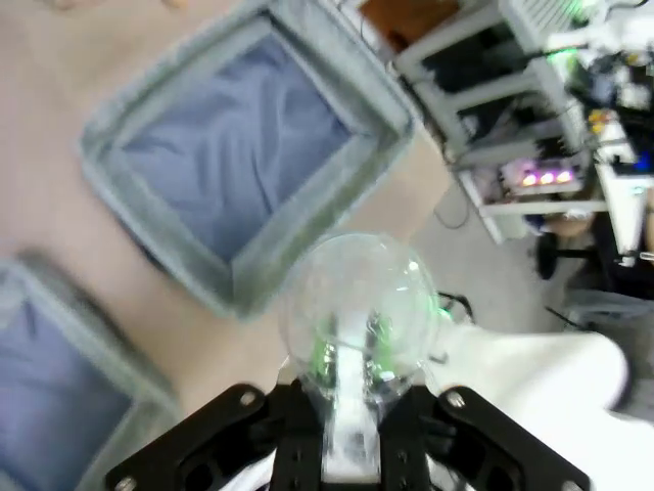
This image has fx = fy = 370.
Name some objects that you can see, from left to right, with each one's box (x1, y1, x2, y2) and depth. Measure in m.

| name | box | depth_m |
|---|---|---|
| gray fabric storage bin | [0, 256, 181, 491] | 0.293 |
| gray fabric storage bin | [80, 0, 415, 317] | 0.379 |

